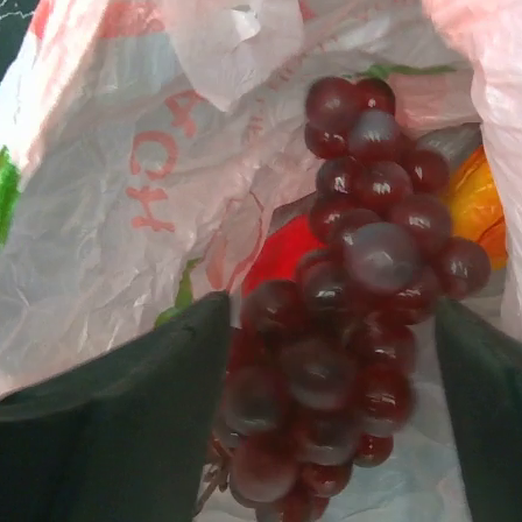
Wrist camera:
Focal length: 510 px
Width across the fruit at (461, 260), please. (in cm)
1.6 centimeters
